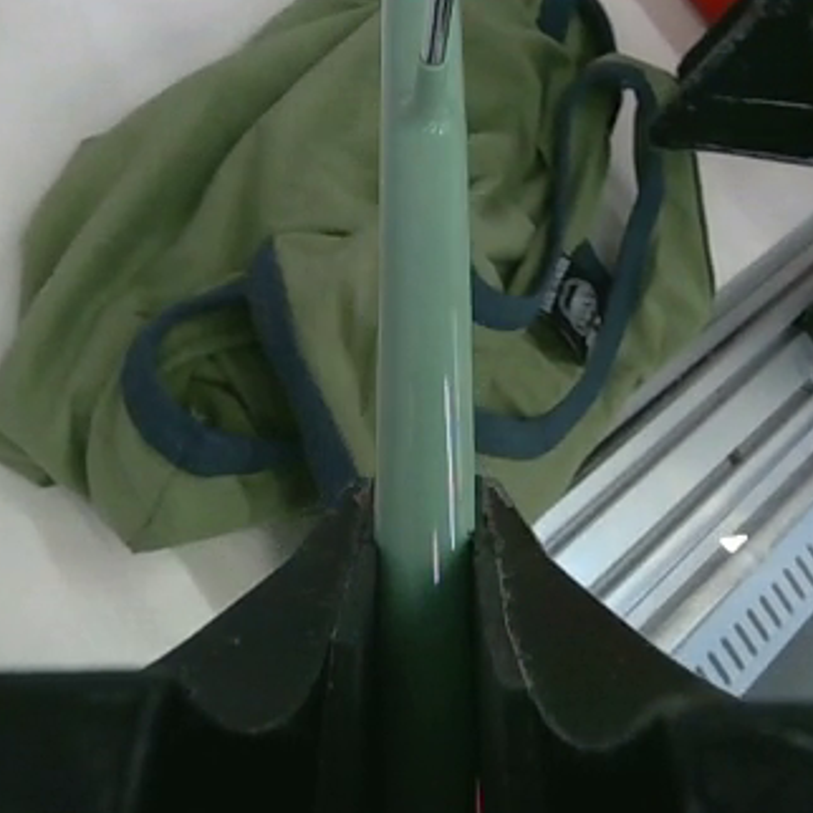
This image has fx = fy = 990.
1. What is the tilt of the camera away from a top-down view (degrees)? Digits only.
27
